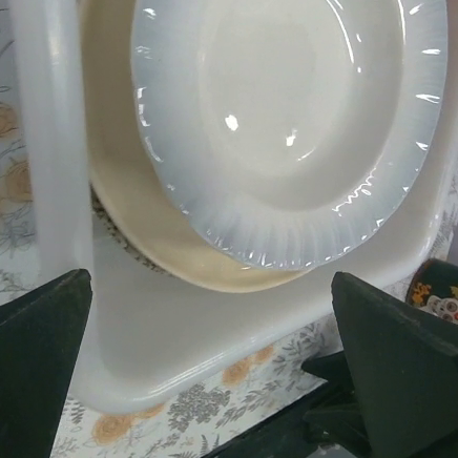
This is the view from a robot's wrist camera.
How far should you strafe to line up with the pale plate at <289, 89>? In centimetres, please. Round it. right: 4
20 cm forward along the gripper axis — would that still leave it short of the pale plate at <289, 89>? no
